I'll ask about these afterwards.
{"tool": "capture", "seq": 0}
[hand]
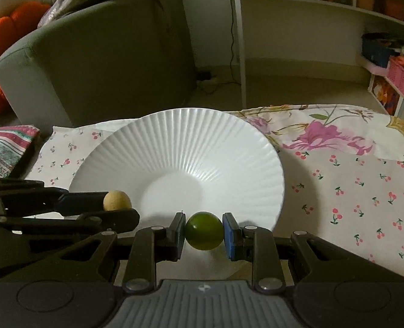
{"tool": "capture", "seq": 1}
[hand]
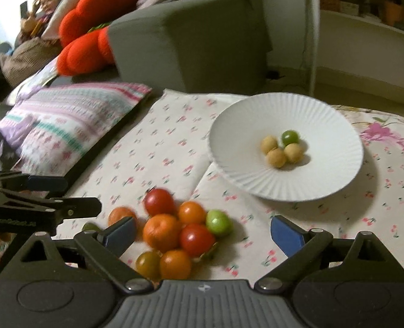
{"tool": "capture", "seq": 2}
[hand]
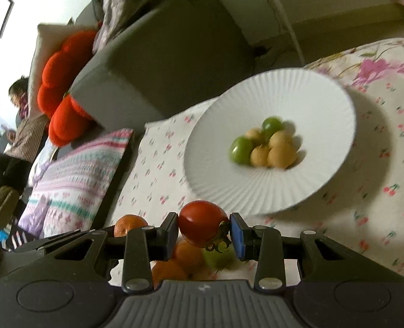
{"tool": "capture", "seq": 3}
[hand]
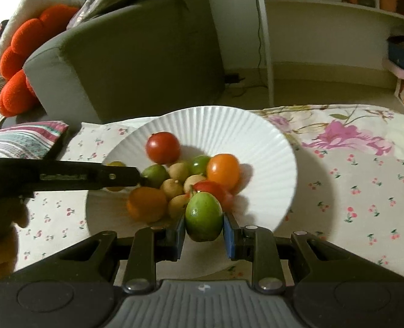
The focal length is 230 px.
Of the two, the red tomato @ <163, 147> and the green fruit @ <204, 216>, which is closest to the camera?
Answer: Looks like the green fruit.
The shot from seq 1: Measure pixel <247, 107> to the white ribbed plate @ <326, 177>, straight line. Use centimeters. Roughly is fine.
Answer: Somewhere around 17 cm.
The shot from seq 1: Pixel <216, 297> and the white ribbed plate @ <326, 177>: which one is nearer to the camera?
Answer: Pretty sure it's pixel <216, 297>.
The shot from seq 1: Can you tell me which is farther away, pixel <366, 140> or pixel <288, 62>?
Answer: My answer is pixel <288, 62>.
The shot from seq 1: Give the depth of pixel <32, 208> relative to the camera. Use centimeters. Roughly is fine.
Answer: I'd estimate 13 cm.
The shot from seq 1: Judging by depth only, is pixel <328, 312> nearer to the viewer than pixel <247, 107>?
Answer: yes
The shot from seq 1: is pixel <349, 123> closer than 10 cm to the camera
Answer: no
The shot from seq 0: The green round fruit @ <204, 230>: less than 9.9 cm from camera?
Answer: no
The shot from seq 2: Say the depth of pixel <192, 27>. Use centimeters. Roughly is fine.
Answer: 56 cm.
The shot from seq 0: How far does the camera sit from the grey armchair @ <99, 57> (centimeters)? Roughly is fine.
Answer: Approximately 38 cm.
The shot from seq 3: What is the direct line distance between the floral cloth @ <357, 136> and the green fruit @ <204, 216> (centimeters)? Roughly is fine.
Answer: The distance is about 25 cm.
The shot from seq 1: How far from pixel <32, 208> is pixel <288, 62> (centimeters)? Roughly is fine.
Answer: About 124 cm.
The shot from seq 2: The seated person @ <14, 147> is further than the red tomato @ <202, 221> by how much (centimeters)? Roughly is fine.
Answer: It's 93 cm farther away.
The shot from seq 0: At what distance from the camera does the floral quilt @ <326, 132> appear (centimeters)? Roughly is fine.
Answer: The depth is 27 cm.
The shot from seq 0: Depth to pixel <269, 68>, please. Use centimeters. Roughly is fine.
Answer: About 105 cm from the camera.
